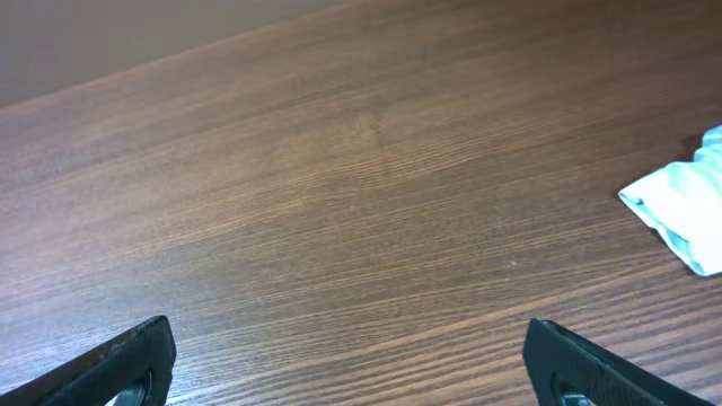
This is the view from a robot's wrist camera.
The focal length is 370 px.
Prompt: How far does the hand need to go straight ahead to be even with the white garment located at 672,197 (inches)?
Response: around 5.1 inches

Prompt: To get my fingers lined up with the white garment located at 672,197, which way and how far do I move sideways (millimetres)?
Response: right: 190 millimetres

